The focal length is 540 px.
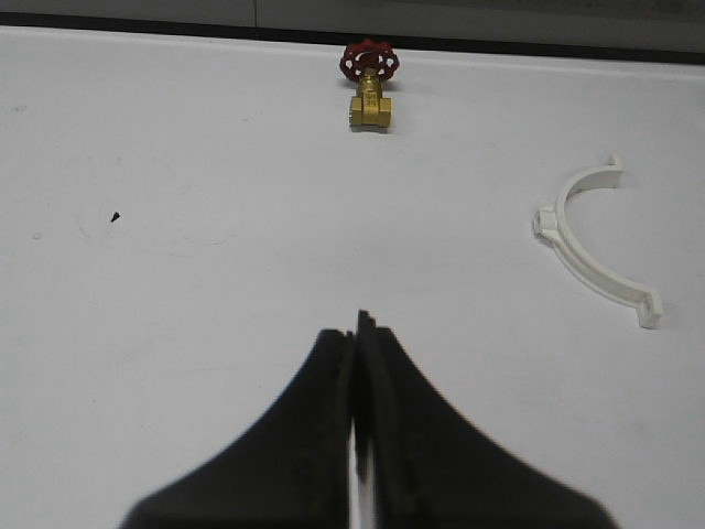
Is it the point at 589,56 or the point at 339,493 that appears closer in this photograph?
the point at 339,493

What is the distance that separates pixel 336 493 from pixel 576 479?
0.958 feet

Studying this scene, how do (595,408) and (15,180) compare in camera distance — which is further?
(15,180)

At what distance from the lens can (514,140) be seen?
0.47m

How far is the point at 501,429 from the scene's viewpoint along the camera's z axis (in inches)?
12.51

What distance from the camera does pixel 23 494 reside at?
11.06 inches

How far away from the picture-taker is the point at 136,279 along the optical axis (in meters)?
0.36

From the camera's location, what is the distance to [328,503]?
0.06 metres

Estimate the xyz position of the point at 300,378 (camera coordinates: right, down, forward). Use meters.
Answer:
(-0.010, 0.025, 0.098)

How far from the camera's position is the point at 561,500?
2.41 inches

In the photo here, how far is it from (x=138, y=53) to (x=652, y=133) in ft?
1.56

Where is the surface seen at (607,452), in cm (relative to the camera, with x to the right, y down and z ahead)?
(14.6, 12.2, 31.4)

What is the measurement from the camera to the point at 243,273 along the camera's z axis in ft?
1.21

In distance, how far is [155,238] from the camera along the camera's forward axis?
383mm

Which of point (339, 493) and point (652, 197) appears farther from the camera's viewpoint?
point (652, 197)

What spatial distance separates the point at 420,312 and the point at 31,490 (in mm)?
241

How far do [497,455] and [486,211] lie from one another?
0.36 m

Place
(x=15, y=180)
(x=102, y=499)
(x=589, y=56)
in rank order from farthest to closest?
(x=589, y=56) → (x=15, y=180) → (x=102, y=499)

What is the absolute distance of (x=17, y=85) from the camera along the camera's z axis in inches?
18.43

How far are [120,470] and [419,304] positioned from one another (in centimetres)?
20.1

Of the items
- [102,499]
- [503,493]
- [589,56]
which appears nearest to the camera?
[503,493]

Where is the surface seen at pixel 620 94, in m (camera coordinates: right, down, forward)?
(0.255, -0.139, 0.520)

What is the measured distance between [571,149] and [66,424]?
42.6 centimetres
